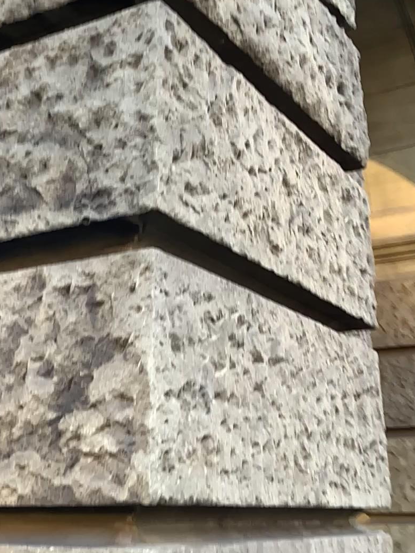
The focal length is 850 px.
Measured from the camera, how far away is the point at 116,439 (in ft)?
4.73

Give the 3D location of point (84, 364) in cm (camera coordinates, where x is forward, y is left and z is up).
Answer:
(151, 22, -16)

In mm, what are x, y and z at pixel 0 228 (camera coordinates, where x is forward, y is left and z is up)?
(1704, 421, 97)

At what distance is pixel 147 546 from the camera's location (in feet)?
4.70

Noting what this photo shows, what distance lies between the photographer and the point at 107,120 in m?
1.62

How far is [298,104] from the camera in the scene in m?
2.25

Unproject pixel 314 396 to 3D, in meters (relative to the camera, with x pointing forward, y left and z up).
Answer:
(2.06, -0.26, -0.28)

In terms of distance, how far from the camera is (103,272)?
1.55 m

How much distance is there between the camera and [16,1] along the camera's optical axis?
6.05 feet

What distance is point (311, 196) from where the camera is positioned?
7.34 feet

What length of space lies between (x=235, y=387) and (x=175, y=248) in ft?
0.99

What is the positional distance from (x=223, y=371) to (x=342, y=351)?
69 cm

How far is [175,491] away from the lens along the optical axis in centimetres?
149

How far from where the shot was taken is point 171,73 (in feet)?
5.50
